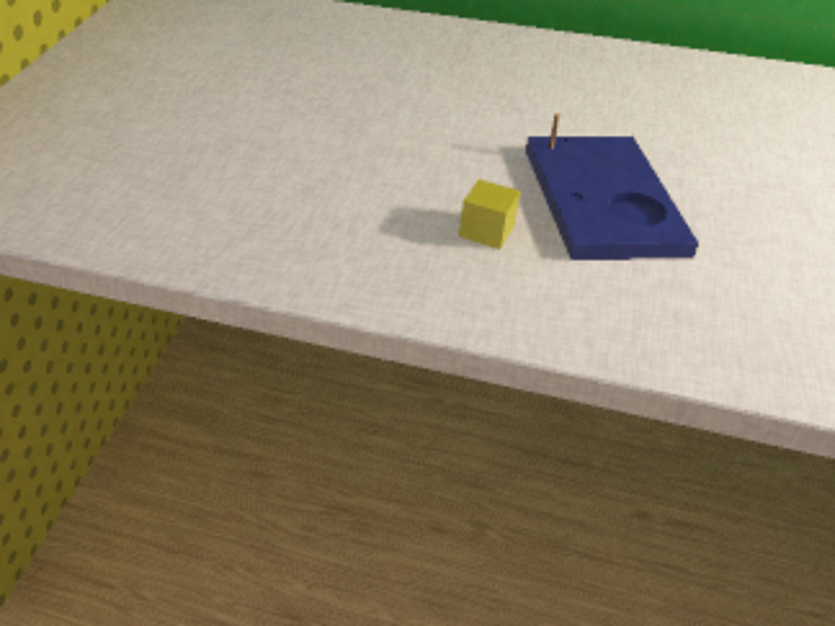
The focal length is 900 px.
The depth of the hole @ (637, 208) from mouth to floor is 1.1 cm.
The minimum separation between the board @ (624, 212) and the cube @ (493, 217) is 4.0 cm.
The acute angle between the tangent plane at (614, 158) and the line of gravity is 90 degrees.
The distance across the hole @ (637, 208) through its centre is 5.4 cm.
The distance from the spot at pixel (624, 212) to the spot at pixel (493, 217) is 14.4 cm.
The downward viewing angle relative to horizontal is 42 degrees.
